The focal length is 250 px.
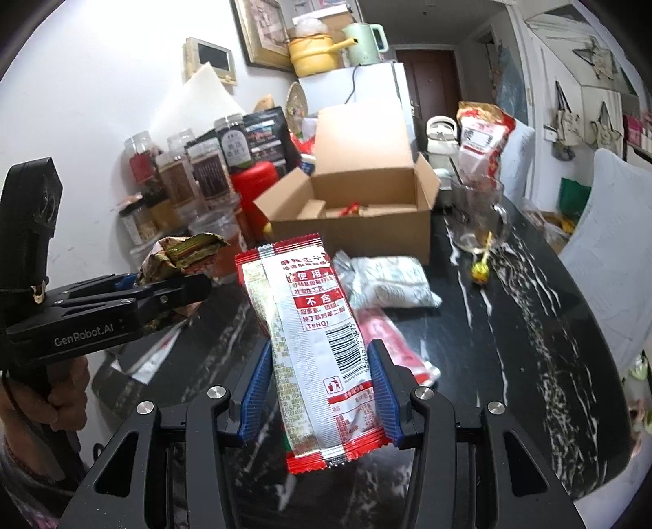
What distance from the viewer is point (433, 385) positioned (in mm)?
203

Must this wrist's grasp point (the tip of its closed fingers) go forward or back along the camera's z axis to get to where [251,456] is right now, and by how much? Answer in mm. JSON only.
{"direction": "forward", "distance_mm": 50}

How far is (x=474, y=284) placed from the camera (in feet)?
0.964

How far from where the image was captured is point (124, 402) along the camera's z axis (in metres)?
0.233

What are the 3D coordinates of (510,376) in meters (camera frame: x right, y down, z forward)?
(0.187, 0.098, 0.181)

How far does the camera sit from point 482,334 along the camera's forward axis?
0.232 metres

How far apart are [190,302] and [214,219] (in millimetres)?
322

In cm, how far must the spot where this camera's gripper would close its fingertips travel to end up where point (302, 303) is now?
2.6

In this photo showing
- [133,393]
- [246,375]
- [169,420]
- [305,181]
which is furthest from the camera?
[305,181]

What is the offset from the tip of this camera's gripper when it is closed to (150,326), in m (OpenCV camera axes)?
(-0.120, -0.003, 0.014)

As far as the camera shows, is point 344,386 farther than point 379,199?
No

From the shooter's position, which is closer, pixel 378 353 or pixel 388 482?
pixel 378 353

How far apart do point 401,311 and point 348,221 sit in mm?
137

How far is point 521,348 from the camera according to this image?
0.656 feet

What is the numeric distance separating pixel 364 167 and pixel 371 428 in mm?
519

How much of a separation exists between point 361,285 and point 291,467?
0.736 feet

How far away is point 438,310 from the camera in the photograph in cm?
27.6

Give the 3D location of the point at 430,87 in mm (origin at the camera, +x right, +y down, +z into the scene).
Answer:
(1645, -2865, 2691)

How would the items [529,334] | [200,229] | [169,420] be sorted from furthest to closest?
[200,229]
[529,334]
[169,420]

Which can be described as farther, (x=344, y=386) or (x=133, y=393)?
(x=133, y=393)

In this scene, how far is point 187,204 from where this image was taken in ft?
1.295

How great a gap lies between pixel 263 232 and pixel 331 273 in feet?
1.162

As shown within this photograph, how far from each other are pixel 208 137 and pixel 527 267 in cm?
68.5

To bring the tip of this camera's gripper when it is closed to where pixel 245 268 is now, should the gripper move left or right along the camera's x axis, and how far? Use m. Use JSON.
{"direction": "left", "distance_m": 0.049}

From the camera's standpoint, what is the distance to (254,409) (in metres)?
0.081

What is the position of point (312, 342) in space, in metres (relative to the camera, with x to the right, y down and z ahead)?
(-0.004, 0.032, 0.121)

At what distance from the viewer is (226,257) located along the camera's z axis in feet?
1.283
